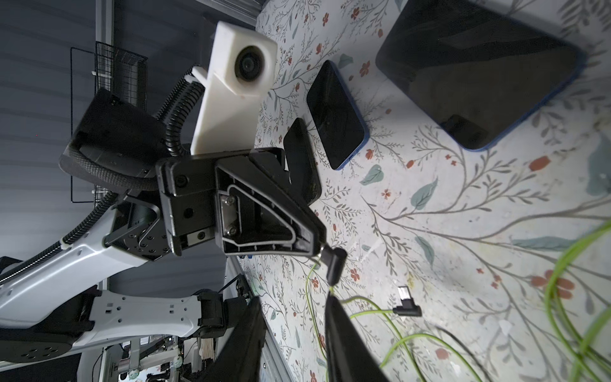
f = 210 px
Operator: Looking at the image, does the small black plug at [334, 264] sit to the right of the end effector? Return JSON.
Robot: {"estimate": true}
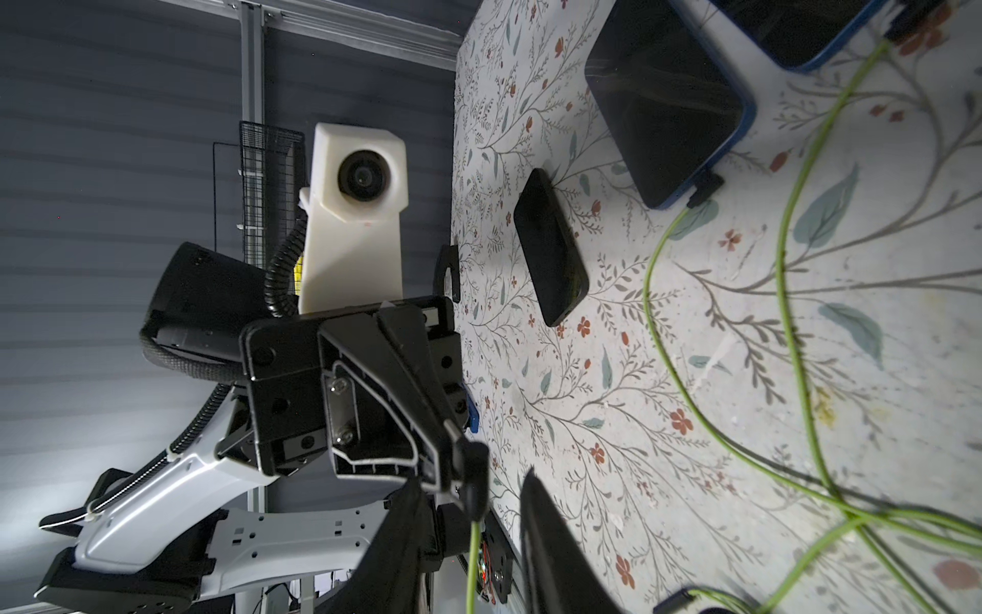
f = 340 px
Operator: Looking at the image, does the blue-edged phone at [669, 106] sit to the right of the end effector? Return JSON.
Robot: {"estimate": true}
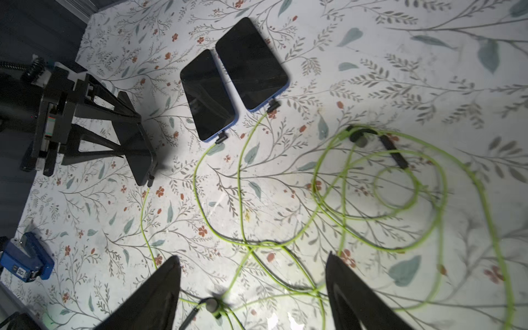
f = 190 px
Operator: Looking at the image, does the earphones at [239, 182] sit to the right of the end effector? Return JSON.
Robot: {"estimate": false}
